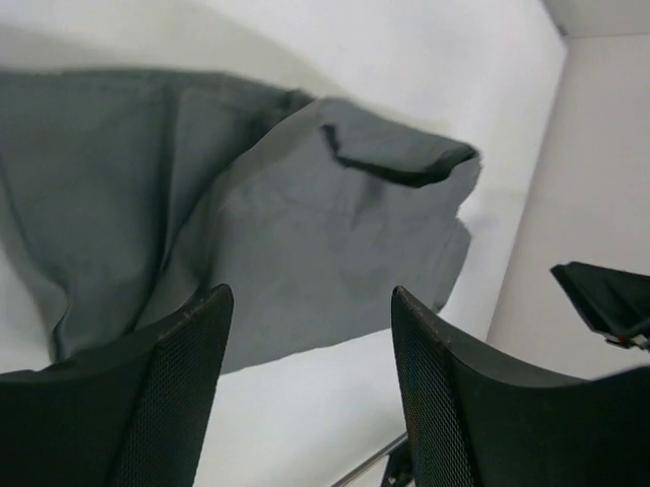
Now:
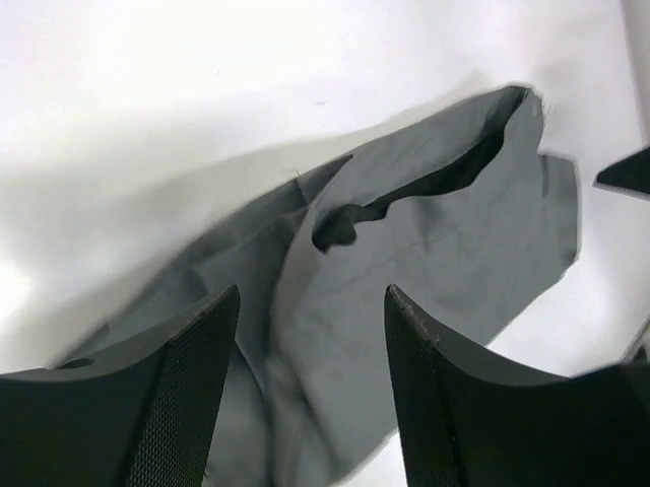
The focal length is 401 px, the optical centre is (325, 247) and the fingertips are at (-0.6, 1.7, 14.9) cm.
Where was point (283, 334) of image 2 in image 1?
[230, 194]
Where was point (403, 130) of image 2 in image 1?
[383, 119]
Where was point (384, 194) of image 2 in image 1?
[348, 156]
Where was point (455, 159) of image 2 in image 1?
[406, 170]
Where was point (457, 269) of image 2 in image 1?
[366, 256]
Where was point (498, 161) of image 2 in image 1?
[440, 187]
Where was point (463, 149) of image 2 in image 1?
[414, 168]
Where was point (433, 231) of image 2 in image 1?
[366, 212]
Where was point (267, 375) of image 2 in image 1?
[178, 236]
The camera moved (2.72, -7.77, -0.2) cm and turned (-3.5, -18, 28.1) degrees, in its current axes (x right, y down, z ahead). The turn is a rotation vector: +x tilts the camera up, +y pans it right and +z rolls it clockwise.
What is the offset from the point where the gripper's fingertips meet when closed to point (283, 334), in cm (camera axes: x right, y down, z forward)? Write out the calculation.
In image 1: (230, 194)
Lens distortion: small
Without the rotation = (230, 194) rotated by (3.5, 18, -28.1) degrees = (333, 192)
Shift in y = 192 - 334 = -142 px
Pixels from centre = 192 - 247 = -55 px
Depth = (focal length × move down - pixels from centre × move ahead) / shift = (401 × (-7.77) - (-55) × (-0.2)) / (-142) = (-3115.77 - 11) / (-142) = -3126.77 / (-142) = 22.0 cm
Right of the camera = (x - centre x) × depth / focal length = (283 - 325) × 22.0 / 401 = -2.3 cm
Down from the camera = (y - centre y) × depth / focal length = (334 - 247) × 22.0 / 401 = 4.8 cm
Offset = (right, down, depth) - fingertips = (-2.3, 4.8, 22.0) - (-0.6, 1.7, 14.9) = (-1.7, 3.1, 7.1) cm
If I closed now, would that point be between the fingertips? no
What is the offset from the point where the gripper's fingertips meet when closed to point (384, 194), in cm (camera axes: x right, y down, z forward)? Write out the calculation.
In image 1: (348, 156)
Lens distortion: small
Without the rotation = (348, 156) rotated by (3.5, 18, -28.1) degrees = (420, 93)
Shift in y = 93 - 194 = -101 px
Pixels from centre = 93 - 247 = -154 px
Depth = (focal length × move down - pixels from centre × move ahead) / shift = (401 × (-7.77) - (-154) × (-0.2)) / (-101) = (-3115.77 - 30.8) / (-101) = -3146.57 / (-101) = 31.2 cm
Right of the camera = (x - centre x) × depth / focal length = (384 - 325) × 31.2 / 401 = 4.6 cm
Down from the camera = (y - centre y) × depth / focal length = (194 - 247) × 31.2 / 401 = -4.1 cm
Offset = (right, down, depth) - fingertips = (4.6, -4.1, 31.2) - (-0.6, 1.7, 14.9) = (5.2, -5.8, 16.3) cm
If I closed now, would that point be between the fingertips? no
